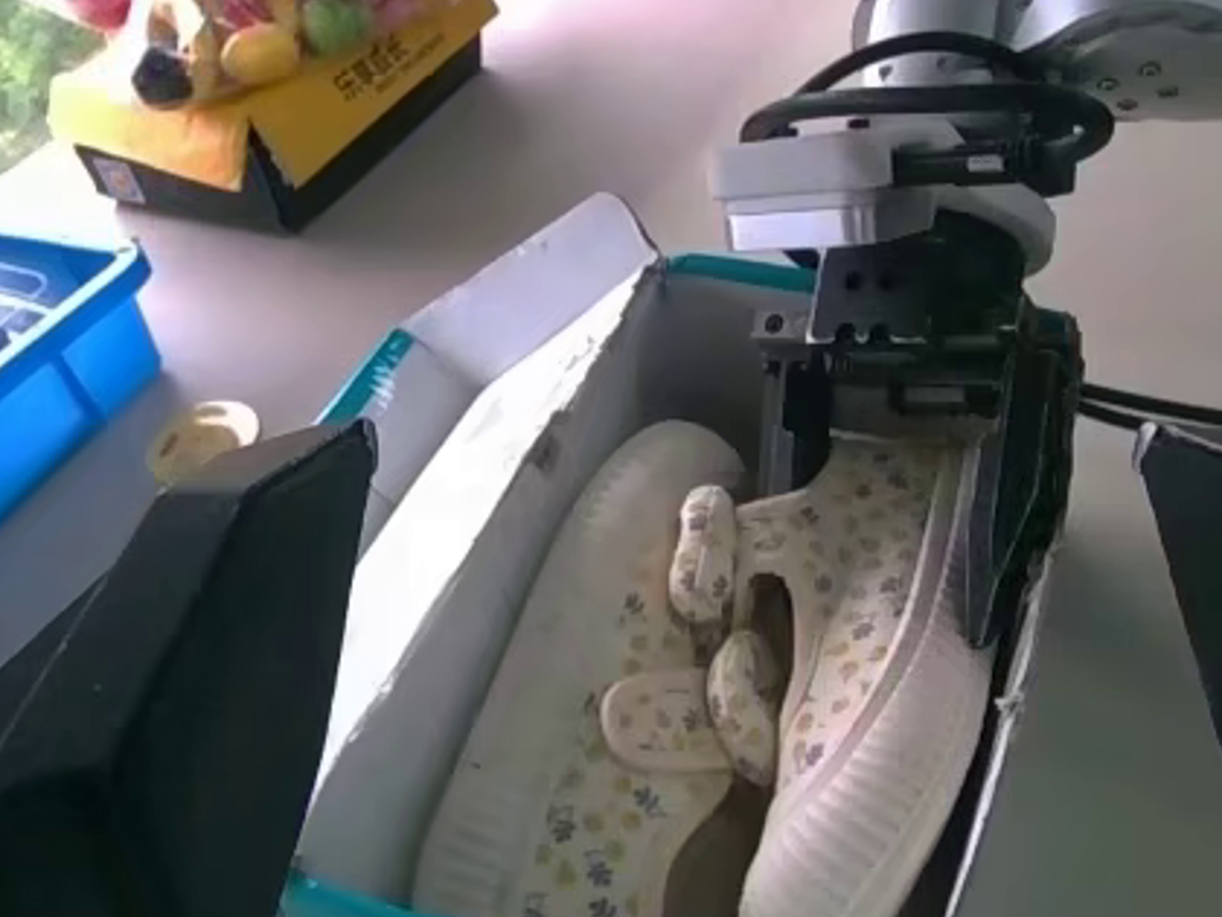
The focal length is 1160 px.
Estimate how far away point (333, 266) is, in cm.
52.5
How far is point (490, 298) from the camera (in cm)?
39.8
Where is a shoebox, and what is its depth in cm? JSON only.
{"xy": [269, 155], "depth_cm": 51.8}
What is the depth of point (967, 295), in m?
0.27
